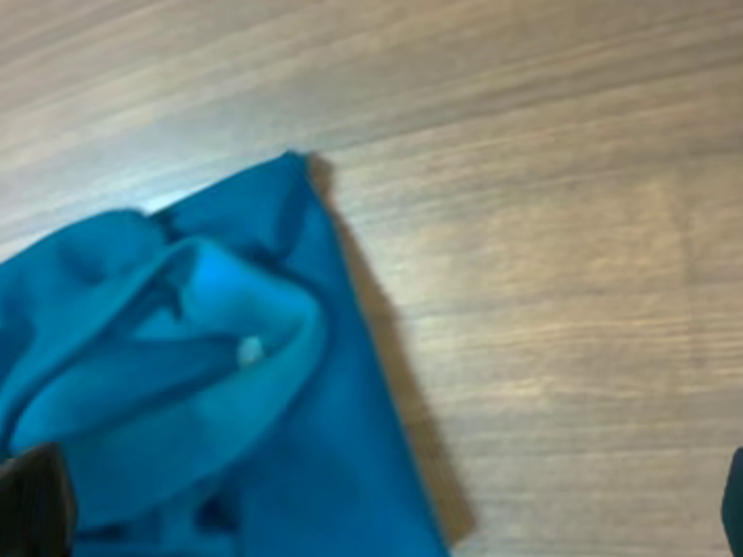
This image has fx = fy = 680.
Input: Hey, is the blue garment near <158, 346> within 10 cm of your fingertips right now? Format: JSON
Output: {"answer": false}
